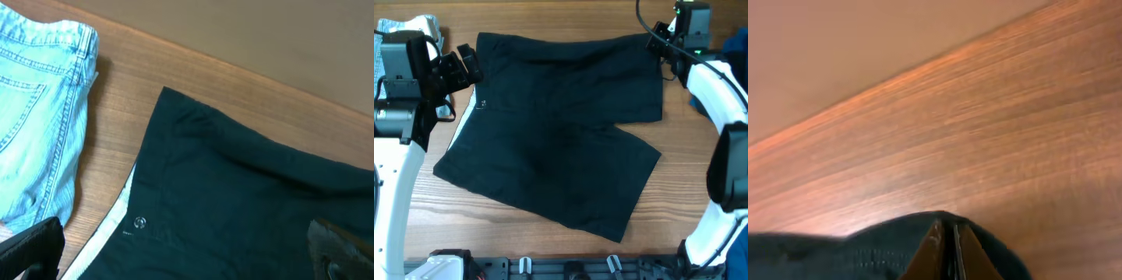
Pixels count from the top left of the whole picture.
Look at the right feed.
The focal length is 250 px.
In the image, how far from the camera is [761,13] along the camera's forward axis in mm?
214

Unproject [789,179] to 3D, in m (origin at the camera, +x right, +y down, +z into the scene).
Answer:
(-0.184, 0.050, 0.336)

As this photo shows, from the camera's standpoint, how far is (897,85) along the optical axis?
1.006 ft

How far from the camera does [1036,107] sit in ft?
0.738

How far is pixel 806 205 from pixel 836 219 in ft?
0.172

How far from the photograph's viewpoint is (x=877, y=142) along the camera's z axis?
29.3cm

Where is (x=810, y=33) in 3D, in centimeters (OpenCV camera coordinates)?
(-11.3, -9.8, 23.9)

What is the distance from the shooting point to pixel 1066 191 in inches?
7.59

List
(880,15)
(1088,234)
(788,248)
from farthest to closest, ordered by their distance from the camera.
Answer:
(788,248) → (880,15) → (1088,234)

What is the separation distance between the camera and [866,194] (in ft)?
0.906

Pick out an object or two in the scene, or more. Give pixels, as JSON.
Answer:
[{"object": "black cloth", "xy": [863, 249]}]

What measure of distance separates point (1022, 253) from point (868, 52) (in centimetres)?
24.3

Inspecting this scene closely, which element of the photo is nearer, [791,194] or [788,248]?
[788,248]

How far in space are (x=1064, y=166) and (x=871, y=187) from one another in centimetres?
19.2

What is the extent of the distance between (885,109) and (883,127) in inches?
0.90

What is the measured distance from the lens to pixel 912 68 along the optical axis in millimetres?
305

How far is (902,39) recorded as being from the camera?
264 mm
